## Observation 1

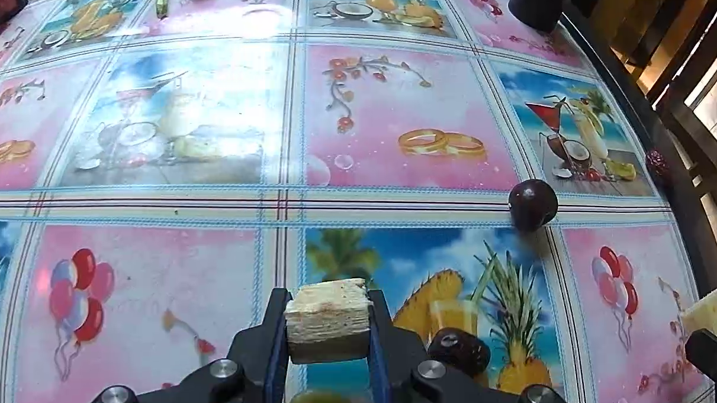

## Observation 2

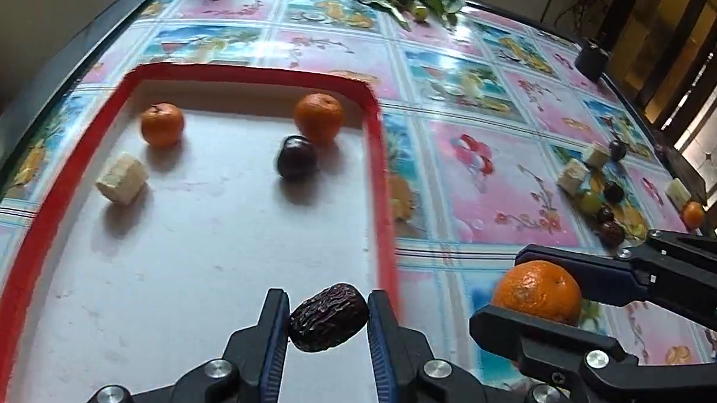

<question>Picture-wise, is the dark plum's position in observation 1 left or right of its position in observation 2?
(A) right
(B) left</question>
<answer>A</answer>
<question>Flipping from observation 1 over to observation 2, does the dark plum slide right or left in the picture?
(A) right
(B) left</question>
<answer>B</answer>
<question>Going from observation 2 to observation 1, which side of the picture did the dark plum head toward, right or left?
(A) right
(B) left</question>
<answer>A</answer>
